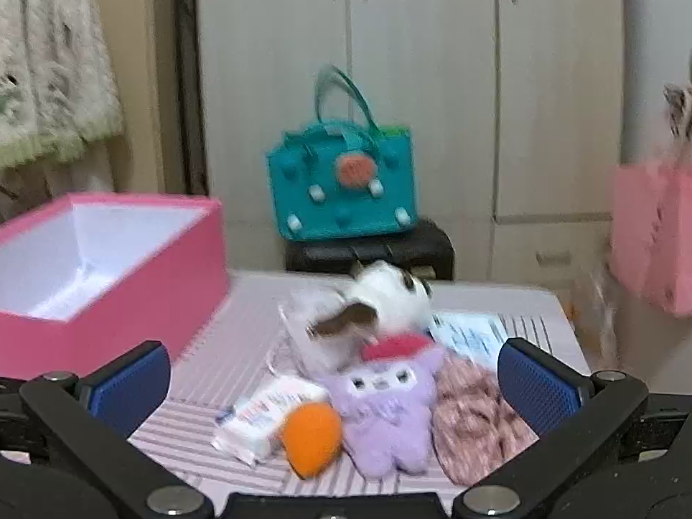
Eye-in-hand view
Relative to the camera, the teal bag seen at column 339, row 176 sits at a depth of 103.9 cm.
Going straight from the purple plush seen at column 382, row 400 to the pink bag seen at column 657, row 196 covers 86.3 cm.
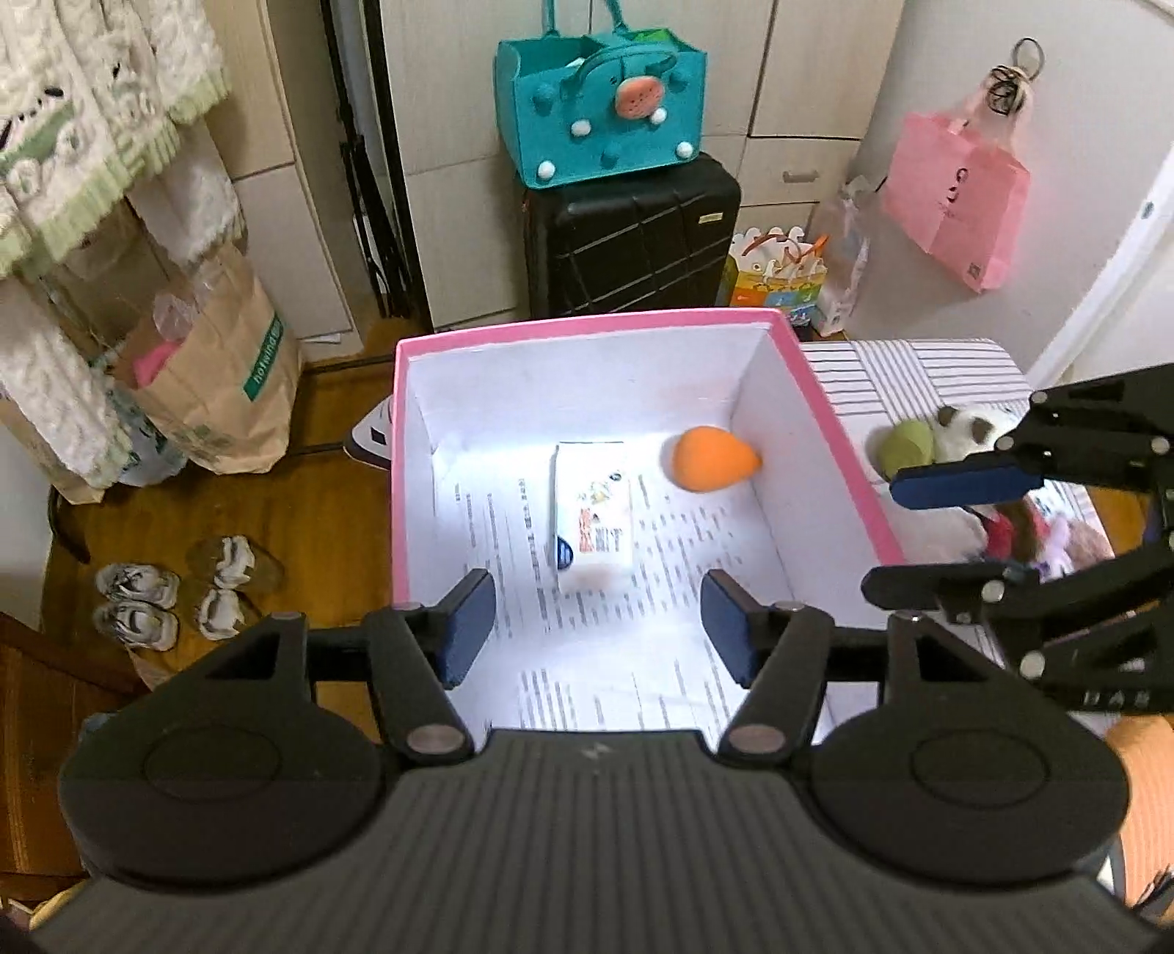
Relative to the camera, the brown paper bag seen at column 221, row 398 sits at a depth of 72.4 cm.
Going straight from the orange sponge seen at column 711, row 459 to the brown paper bag seen at column 221, row 398 covers 78.2 cm.
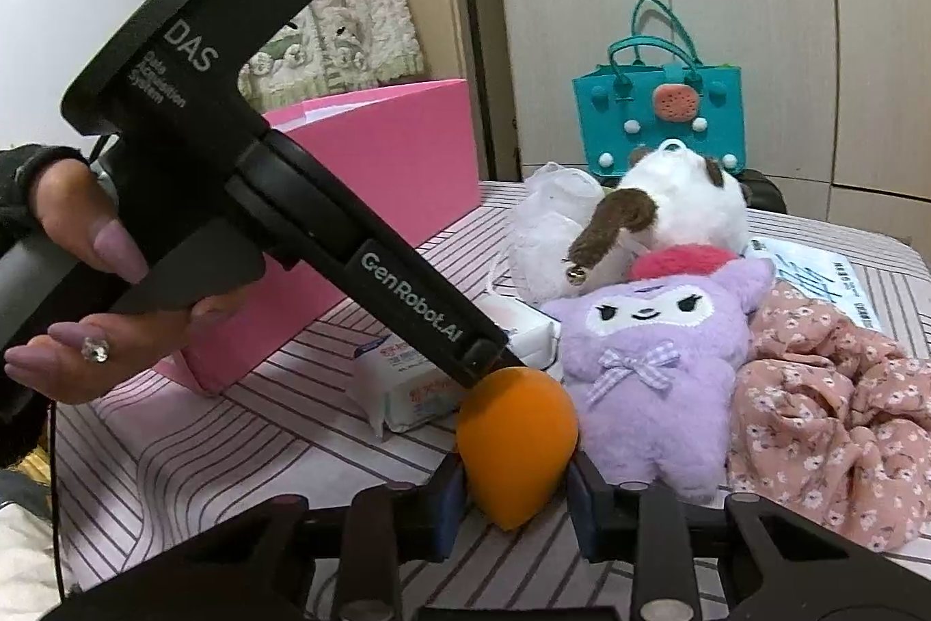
Relative to the camera, the pink box sits at a depth of 30.6 cm.
Going straight from the pink box seen at column 400, row 144 to the orange sponge seen at column 517, row 422 covers 23.9 cm.
